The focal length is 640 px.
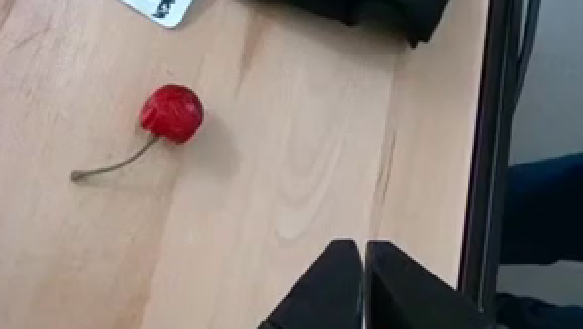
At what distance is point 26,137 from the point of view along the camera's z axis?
0.780 ft

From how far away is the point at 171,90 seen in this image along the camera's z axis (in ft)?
0.81

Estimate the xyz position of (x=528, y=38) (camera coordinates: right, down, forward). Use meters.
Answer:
(0.129, -0.069, 0.345)

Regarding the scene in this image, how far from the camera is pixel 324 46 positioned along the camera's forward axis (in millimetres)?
294

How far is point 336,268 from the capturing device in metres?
0.09

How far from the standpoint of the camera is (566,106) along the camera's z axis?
155.6cm

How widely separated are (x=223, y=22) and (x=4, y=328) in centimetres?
14.5

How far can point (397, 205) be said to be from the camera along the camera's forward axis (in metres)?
0.30

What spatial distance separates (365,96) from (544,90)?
1374 millimetres

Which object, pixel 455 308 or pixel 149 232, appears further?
pixel 149 232

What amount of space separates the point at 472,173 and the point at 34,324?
0.21 metres

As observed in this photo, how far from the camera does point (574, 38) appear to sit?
1.61m

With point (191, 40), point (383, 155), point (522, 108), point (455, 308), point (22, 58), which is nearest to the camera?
point (455, 308)

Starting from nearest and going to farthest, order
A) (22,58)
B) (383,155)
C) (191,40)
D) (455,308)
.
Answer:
(455,308)
(22,58)
(191,40)
(383,155)

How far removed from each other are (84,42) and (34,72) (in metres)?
0.02

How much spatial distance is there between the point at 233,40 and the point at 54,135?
8.3 centimetres

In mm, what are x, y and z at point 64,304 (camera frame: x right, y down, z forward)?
(-82, 50, 234)

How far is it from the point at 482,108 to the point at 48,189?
8.25 inches

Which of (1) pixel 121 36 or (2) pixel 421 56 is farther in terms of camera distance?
(2) pixel 421 56

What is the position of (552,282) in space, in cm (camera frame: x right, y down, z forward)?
(57.6, 26.0, 139.9)

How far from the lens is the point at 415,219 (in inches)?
11.82

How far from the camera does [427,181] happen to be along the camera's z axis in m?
0.31

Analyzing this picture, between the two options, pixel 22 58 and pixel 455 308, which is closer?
pixel 455 308
